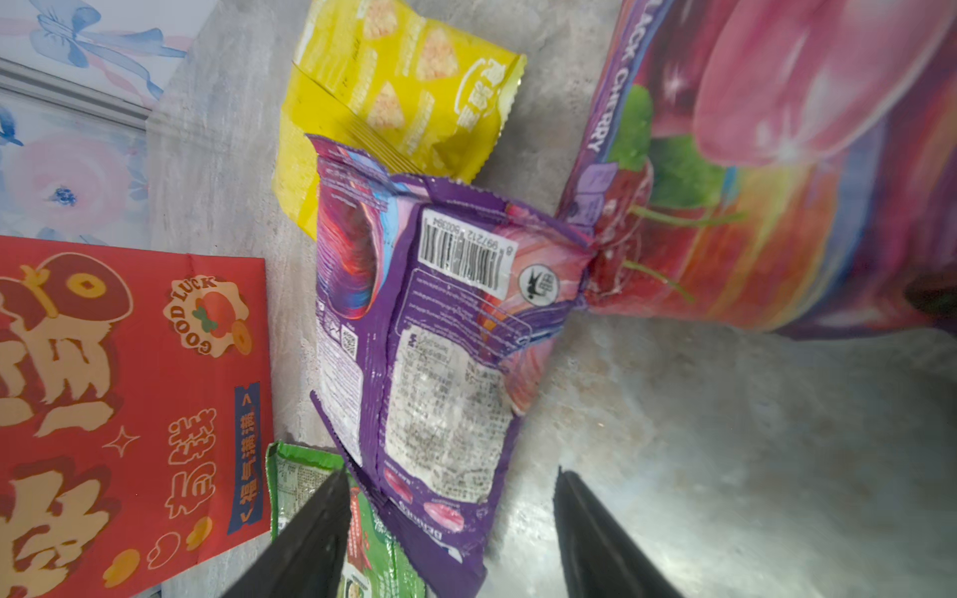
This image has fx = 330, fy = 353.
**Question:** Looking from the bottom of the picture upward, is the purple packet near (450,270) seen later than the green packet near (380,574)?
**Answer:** yes

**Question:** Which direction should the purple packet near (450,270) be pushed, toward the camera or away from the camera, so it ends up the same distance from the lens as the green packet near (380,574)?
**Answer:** away from the camera

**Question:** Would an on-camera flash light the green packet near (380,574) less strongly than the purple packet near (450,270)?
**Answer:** yes

